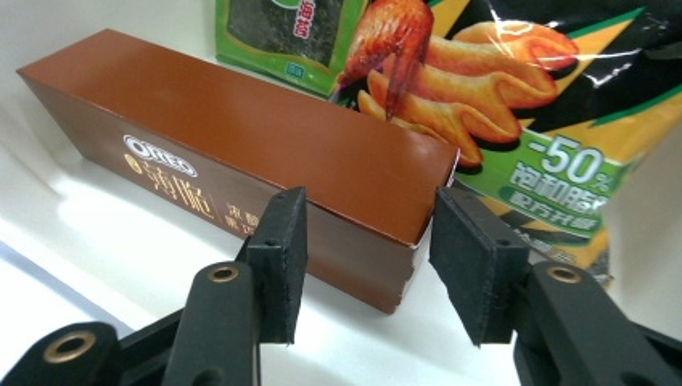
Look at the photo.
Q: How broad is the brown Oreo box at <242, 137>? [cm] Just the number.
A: 6.7
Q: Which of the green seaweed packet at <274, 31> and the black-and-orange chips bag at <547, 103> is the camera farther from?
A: green seaweed packet
